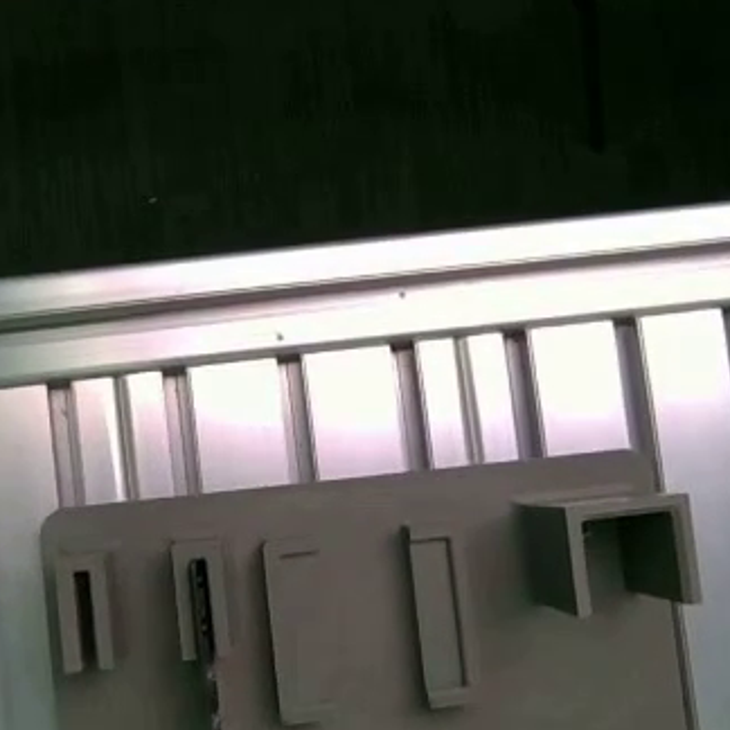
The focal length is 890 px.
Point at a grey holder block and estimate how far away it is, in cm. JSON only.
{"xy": [616, 548], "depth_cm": 30.0}
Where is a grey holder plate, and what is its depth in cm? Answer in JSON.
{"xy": [465, 622], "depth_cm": 28.4}
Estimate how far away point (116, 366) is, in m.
0.31
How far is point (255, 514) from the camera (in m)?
0.30
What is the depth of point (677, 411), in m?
0.31
